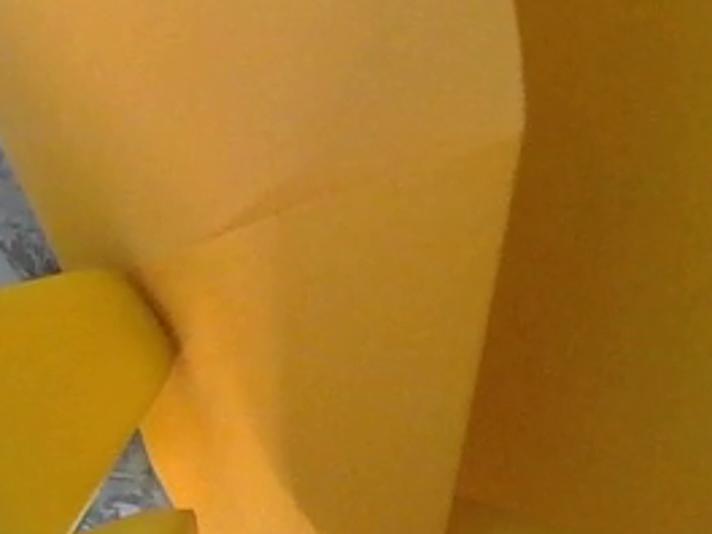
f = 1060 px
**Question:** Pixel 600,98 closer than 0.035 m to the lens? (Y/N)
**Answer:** N

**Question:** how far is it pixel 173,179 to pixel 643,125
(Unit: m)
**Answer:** 0.054 m

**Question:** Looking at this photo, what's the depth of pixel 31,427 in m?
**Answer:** 0.107 m

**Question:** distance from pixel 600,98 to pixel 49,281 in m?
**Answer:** 0.068 m

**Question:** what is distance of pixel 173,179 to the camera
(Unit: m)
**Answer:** 0.111 m

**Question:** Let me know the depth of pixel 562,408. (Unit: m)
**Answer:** 0.088 m

